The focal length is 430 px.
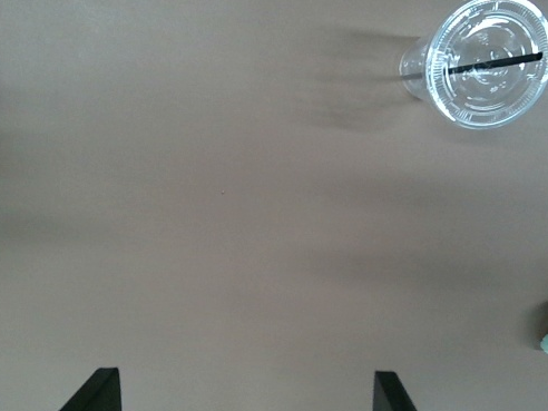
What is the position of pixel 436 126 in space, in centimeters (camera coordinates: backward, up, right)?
(-48.3, 8.8, 18.2)

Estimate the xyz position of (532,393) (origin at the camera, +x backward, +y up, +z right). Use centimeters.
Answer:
(-58.7, -26.6, 36.6)

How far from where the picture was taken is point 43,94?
18.53 inches

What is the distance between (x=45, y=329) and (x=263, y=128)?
38.3 cm

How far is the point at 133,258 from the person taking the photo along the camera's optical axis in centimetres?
52.5

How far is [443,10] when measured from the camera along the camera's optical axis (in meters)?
0.451

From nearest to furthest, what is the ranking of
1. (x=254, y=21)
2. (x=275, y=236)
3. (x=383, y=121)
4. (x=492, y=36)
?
(x=492, y=36)
(x=254, y=21)
(x=383, y=121)
(x=275, y=236)

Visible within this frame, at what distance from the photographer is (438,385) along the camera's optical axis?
22.93 inches

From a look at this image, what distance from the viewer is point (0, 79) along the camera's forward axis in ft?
1.529

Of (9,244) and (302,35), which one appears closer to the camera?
(302,35)

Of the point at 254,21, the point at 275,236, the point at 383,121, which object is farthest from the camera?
the point at 275,236

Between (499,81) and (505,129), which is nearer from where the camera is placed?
(499,81)

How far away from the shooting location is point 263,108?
476 millimetres

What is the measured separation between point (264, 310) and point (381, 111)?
0.279m

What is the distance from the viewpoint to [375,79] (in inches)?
18.46

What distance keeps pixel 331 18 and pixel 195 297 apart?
359 millimetres

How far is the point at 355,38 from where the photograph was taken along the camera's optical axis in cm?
45.7

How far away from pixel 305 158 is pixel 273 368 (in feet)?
0.939

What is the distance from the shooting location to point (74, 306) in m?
0.544

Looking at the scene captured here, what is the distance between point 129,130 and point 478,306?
18.91 inches

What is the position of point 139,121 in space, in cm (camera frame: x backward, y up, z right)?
(-47.9, 9.2, -14.7)

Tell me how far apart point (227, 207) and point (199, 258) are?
0.244ft
